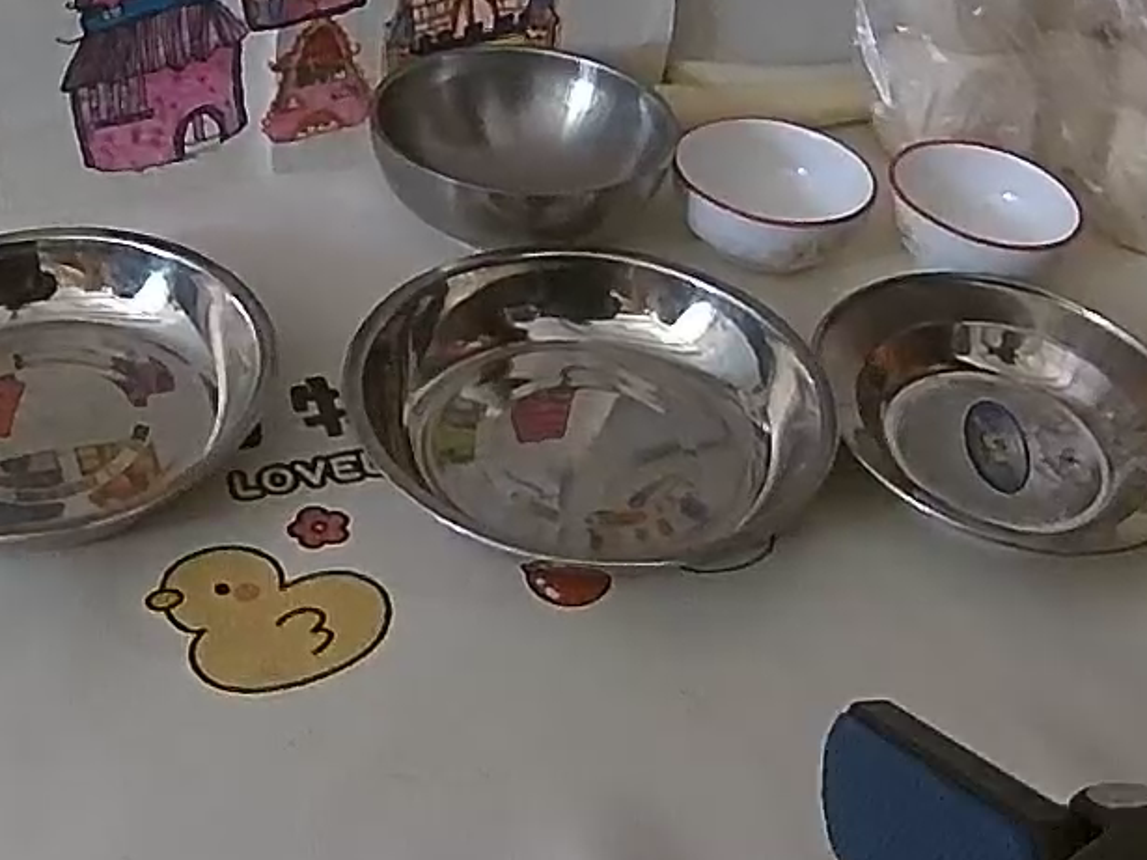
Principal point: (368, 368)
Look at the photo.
What is the camera-relative position of the yellow duck sticker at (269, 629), in meters, with the axes x right, y down, z forward? -0.031, 0.074, 0.413
